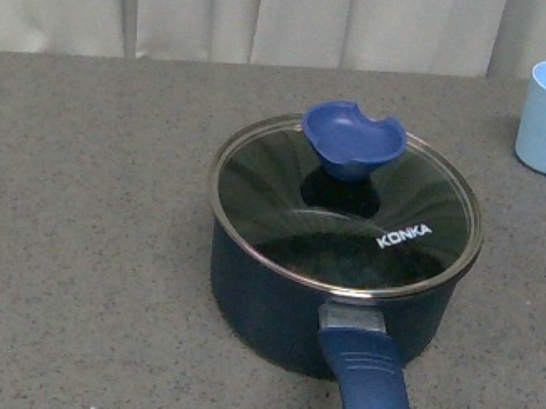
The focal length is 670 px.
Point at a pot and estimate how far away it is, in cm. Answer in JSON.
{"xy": [339, 294], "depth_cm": 35.0}
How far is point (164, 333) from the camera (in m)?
0.428
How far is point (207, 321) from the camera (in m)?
0.438
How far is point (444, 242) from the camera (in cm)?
39.5
